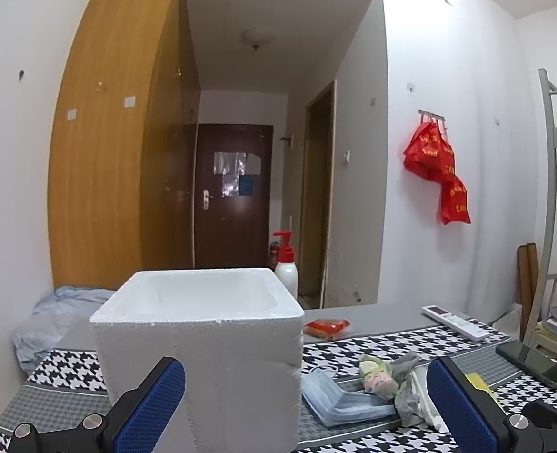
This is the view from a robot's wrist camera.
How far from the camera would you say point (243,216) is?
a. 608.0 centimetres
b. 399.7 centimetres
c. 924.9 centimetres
b. 399.7 centimetres
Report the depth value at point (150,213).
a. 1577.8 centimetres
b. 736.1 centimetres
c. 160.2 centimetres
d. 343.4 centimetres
c. 160.2 centimetres
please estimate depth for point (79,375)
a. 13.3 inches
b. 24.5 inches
a. 13.3 inches
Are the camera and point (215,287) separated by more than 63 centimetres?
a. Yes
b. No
b. No
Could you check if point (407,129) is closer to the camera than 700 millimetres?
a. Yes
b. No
b. No
